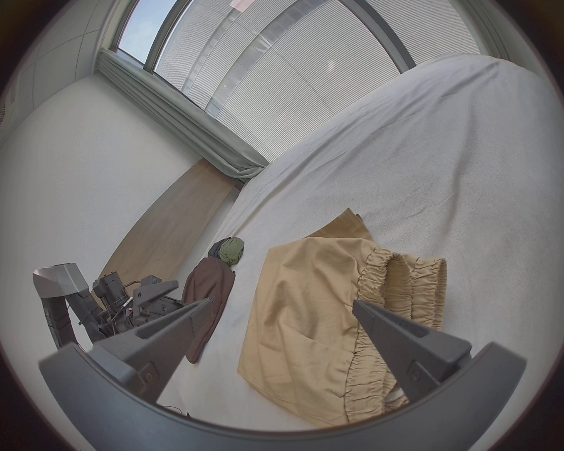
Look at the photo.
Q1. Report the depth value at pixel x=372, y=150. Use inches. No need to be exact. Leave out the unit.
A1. 12

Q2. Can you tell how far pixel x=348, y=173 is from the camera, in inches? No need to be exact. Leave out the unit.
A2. 13

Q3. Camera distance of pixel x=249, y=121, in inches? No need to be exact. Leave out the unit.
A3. 44

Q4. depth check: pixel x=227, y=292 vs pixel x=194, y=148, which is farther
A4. pixel x=194, y=148

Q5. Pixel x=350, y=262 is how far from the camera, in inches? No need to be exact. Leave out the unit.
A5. 6

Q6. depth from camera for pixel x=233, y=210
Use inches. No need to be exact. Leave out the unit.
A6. 42

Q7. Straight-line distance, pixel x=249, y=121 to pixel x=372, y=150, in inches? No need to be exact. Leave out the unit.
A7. 46

